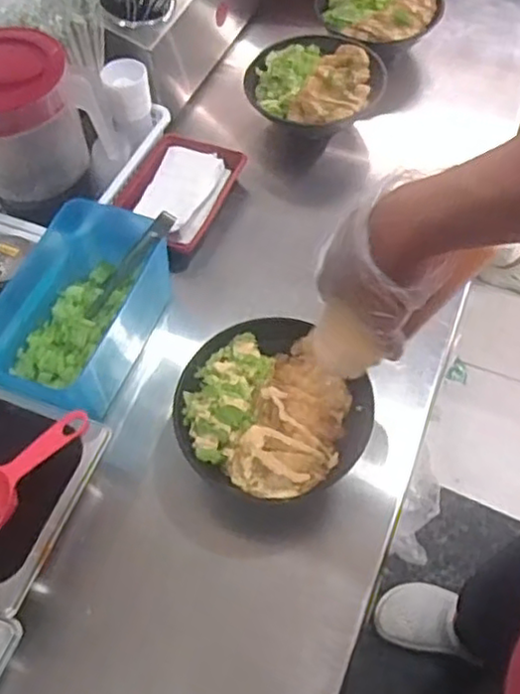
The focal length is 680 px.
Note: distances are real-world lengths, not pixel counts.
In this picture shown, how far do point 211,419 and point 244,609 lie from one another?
0.169 m

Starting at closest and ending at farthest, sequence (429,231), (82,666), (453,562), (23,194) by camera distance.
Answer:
(429,231) → (82,666) → (23,194) → (453,562)

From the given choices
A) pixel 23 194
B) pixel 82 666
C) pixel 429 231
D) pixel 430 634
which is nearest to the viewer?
pixel 429 231

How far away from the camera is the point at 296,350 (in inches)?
26.81

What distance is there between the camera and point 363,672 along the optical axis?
1.289 meters

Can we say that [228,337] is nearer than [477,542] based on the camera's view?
Yes

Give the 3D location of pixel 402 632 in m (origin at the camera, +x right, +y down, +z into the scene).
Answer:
(0.257, 0.514, 1.267)

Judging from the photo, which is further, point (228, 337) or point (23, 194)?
point (23, 194)

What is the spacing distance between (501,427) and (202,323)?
974 mm

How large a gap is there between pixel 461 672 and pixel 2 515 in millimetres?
986

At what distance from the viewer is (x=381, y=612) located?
1.285 meters

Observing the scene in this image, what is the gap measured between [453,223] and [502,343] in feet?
4.175

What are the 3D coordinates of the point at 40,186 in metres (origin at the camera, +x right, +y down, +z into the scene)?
(-0.260, -0.190, 0.790)

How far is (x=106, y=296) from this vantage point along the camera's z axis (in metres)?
0.753

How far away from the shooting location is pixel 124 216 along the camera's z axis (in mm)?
719

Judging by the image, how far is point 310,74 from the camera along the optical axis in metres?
0.868

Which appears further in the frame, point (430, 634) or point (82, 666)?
point (430, 634)

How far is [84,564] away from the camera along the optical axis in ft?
2.216

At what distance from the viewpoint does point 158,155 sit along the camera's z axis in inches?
34.97

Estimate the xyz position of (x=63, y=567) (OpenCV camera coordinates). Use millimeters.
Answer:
(-192, 214, 681)

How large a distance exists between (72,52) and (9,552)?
0.520 meters

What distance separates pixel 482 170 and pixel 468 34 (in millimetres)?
730

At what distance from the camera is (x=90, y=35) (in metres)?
0.751
